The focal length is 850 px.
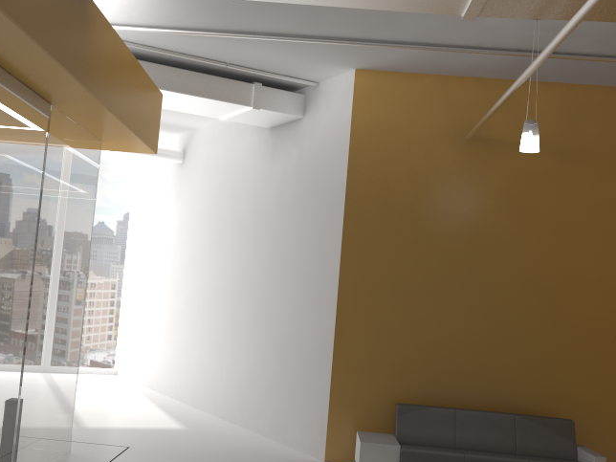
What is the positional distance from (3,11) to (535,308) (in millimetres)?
6806

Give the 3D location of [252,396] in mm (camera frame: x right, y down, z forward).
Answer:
(-748, 2204, 11278)

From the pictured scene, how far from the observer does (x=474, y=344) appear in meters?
9.62

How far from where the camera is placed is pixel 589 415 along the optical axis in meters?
9.54

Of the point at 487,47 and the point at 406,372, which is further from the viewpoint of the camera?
the point at 406,372

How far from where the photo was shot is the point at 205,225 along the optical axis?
1338 cm

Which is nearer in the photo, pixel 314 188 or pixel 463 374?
pixel 463 374

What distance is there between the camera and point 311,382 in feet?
32.7

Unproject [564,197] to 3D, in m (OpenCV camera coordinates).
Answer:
(2.90, -0.38, 9.74)

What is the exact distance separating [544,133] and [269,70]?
329cm

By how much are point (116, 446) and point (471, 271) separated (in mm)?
4418

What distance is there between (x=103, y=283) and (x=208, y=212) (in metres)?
4.19

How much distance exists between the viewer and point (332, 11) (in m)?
8.01

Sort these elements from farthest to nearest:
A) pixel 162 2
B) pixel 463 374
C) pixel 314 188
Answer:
1. pixel 314 188
2. pixel 463 374
3. pixel 162 2

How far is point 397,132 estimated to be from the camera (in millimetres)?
9827

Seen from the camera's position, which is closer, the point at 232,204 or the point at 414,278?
the point at 414,278

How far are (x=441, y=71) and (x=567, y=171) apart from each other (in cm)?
183

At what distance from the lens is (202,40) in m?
9.21

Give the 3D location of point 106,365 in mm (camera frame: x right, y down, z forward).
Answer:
(-3950, 2646, 16468)

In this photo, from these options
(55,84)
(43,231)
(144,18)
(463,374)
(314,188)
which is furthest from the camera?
(314,188)

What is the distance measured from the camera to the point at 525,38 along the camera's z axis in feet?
27.5

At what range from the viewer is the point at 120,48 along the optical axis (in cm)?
754

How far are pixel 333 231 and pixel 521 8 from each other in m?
4.21
